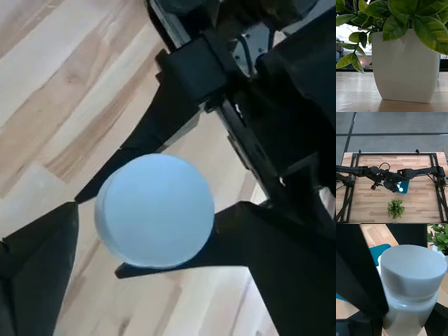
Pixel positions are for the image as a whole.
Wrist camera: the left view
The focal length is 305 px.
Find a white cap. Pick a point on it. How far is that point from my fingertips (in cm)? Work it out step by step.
Where the fingertips would meet: pixel (166, 217), depth ≈ 10.9 cm
White cap: pixel (155, 210), depth ≈ 9.6 cm
Ahead = object depth − fingertip depth = 9.6 − 10.9 = -1.3 cm
Right of the fingertips ≈ -0.5 cm
Down from the fingertips ≈ -0.4 cm
Straight-line distance = √(ahead² + right² + down²) = √((-1.3)² + (-0.5)² + (-0.4)²) = 1.4 cm
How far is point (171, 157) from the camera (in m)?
0.100
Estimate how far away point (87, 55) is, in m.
0.345
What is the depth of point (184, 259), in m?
0.095
